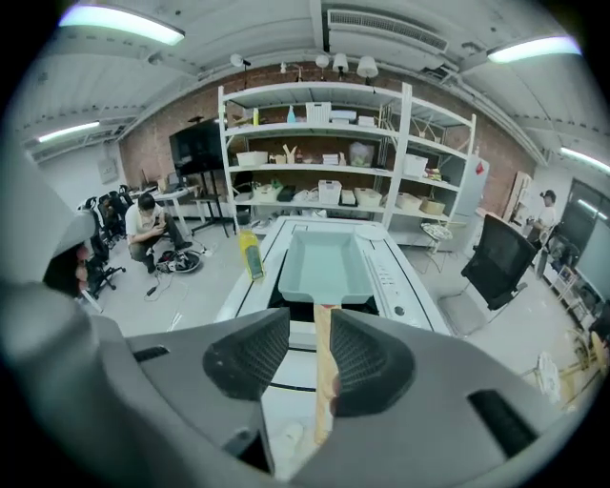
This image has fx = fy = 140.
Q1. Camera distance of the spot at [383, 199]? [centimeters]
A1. 161.0 centimeters

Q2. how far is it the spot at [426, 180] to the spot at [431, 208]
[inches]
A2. 14.7 inches

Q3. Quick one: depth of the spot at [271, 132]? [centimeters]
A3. 158.0 centimeters

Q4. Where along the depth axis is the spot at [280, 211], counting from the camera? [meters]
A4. 2.212 meters

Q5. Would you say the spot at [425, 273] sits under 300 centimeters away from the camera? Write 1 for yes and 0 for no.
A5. 1

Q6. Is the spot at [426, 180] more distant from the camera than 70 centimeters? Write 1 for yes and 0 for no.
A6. 1

